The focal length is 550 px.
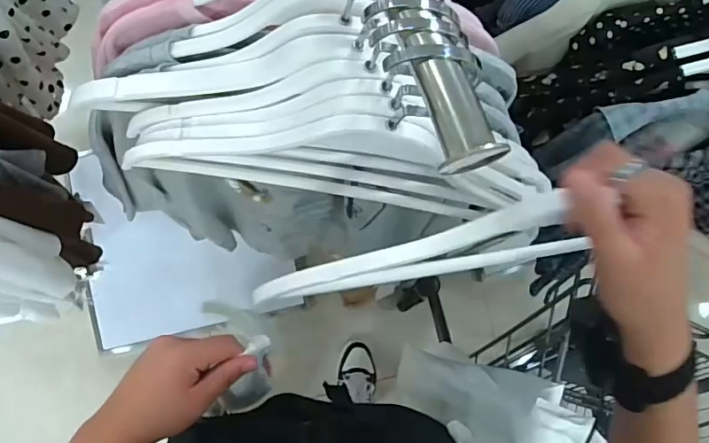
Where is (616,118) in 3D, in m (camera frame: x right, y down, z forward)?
(0.294, -0.117, 0.541)

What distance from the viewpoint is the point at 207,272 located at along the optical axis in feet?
4.071

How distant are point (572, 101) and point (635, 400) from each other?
14.51 inches

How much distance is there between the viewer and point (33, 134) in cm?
56.7

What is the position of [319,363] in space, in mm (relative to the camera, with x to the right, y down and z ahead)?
(-86, 372, 1407)

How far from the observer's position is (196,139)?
0.399 metres

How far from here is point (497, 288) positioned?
5.355ft

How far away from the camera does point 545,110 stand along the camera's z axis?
2.080ft

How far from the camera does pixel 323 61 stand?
353 millimetres

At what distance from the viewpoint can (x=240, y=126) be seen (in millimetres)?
389

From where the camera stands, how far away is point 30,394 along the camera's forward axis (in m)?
1.337

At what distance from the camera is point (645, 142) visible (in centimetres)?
53.4

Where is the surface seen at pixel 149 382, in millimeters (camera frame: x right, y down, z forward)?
(-159, 127, 391)
